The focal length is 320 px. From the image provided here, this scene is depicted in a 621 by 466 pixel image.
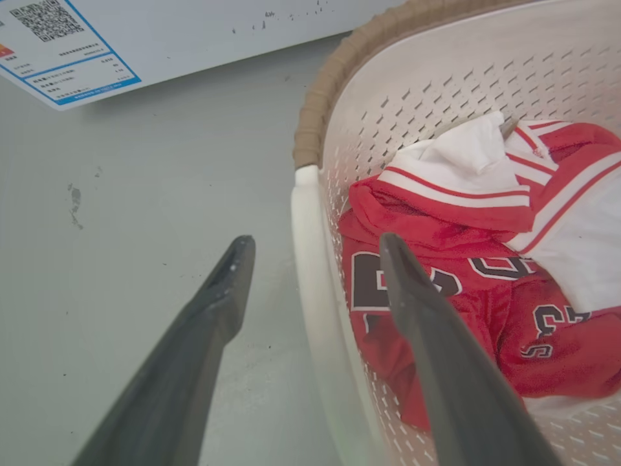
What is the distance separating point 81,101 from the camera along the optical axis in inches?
11.31

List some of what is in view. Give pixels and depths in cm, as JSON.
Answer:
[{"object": "white washer", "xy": [204, 32], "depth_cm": 24.0}, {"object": "basket", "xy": [431, 65], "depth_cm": 16.9}, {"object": "blue-edged label", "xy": [37, 45], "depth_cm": 21.4}]

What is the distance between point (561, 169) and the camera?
21.6cm

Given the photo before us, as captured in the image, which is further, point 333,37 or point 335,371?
point 333,37

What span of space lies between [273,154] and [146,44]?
128 millimetres

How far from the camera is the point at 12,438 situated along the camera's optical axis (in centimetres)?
27.9

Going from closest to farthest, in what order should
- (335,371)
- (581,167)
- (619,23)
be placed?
(335,371), (619,23), (581,167)

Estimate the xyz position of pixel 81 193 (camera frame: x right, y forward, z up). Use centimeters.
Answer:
(-21.6, 30.3, 3.8)

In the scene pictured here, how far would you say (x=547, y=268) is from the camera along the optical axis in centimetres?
20.9

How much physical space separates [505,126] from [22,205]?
1.438ft

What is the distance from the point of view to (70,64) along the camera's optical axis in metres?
0.239

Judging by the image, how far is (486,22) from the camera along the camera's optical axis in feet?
0.490

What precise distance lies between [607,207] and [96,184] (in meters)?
0.428

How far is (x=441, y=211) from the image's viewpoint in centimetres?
22.6

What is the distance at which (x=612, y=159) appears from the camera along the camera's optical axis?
0.208 meters

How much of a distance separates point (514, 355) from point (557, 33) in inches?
7.82

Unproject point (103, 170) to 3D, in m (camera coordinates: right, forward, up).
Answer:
(-0.196, 0.304, 0.059)

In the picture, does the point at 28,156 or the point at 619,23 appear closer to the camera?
the point at 619,23
